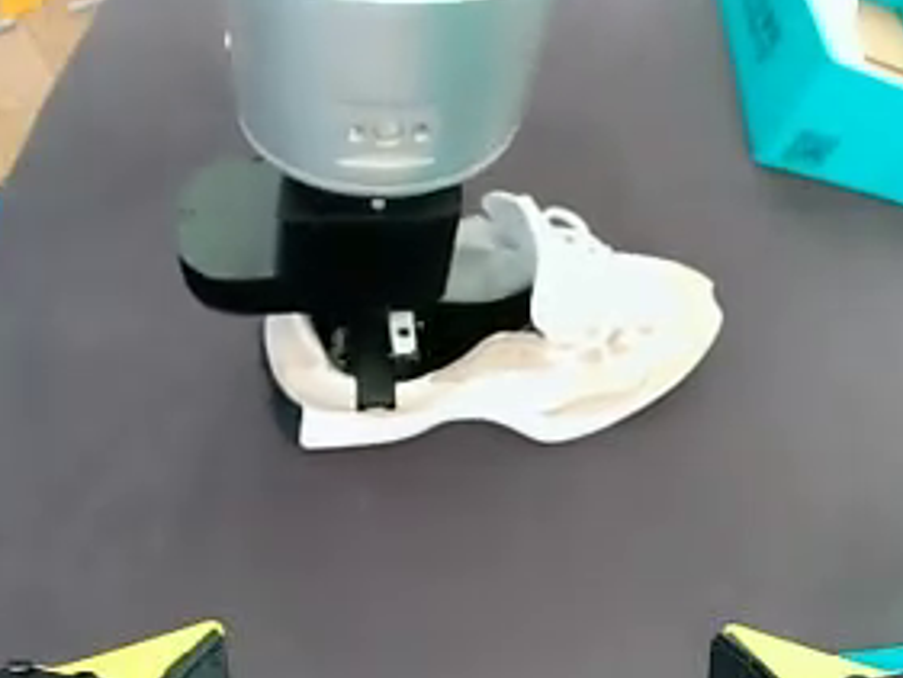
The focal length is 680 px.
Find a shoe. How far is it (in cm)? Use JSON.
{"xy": [625, 322], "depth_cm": 38.8}
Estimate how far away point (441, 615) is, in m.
0.393
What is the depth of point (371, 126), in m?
0.171
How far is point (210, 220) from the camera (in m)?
0.257
